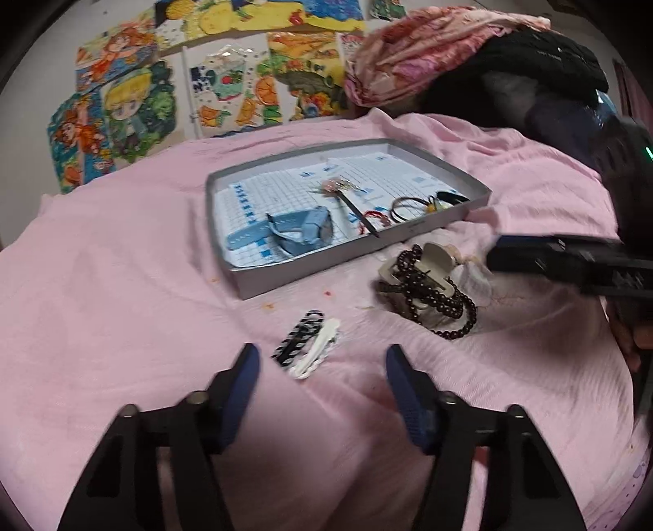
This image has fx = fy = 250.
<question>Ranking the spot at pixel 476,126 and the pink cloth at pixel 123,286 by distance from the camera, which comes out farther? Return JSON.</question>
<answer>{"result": "spot at pixel 476,126"}</answer>
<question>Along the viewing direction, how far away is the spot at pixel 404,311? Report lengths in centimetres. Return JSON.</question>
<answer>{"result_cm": 17.5}</answer>
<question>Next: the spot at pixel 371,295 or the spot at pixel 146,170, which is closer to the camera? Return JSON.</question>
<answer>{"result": "spot at pixel 371,295"}</answer>
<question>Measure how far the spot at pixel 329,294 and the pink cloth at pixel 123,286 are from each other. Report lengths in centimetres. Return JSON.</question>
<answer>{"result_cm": 17.2}</answer>
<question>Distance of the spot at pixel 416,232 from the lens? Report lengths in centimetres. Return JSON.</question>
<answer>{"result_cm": 25.2}</answer>
